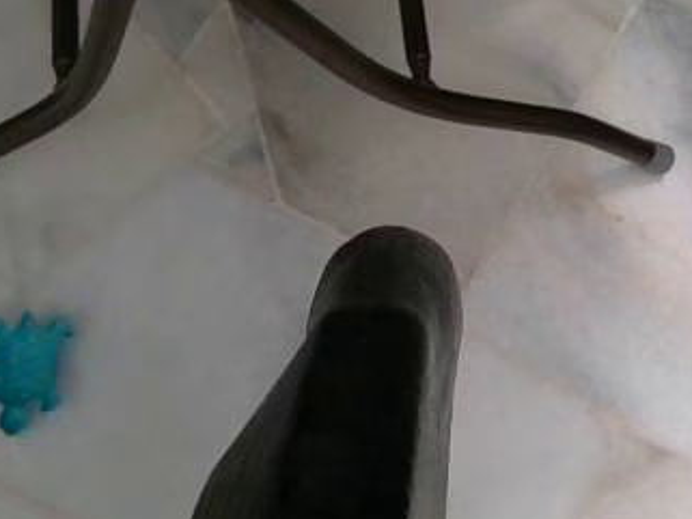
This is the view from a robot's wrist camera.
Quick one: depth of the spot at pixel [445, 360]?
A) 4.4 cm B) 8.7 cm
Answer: B
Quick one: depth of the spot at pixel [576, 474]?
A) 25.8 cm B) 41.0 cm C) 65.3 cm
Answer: C
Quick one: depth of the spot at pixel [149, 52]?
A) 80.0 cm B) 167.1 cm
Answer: A
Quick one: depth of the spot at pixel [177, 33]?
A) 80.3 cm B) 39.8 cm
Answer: A
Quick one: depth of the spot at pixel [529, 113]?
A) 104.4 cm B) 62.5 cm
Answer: B
